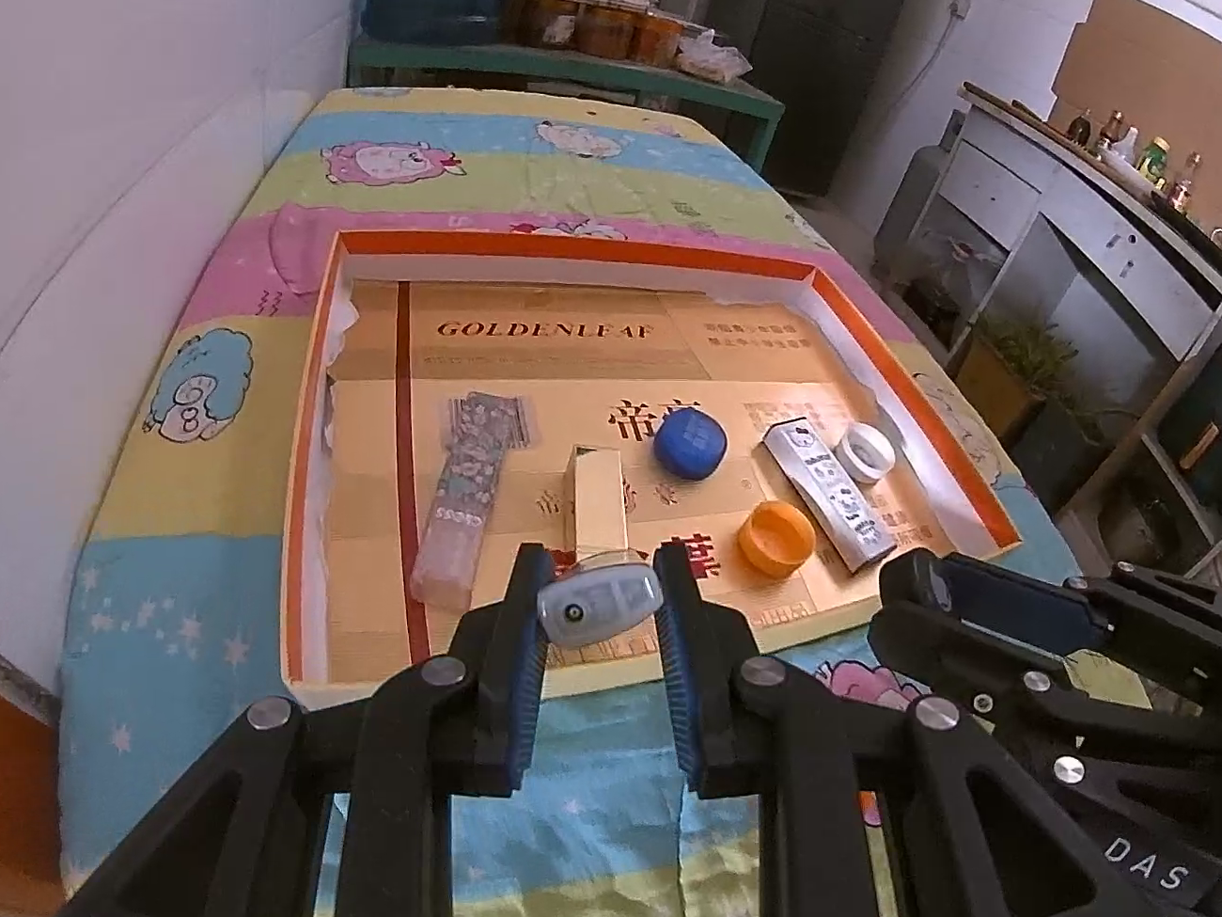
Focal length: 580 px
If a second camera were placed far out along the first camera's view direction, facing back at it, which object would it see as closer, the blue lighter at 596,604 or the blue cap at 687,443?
the blue cap
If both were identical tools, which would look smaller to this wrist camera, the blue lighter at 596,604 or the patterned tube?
the patterned tube
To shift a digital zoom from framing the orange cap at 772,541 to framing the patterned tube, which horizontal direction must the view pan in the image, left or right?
left
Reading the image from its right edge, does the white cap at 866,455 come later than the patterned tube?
no
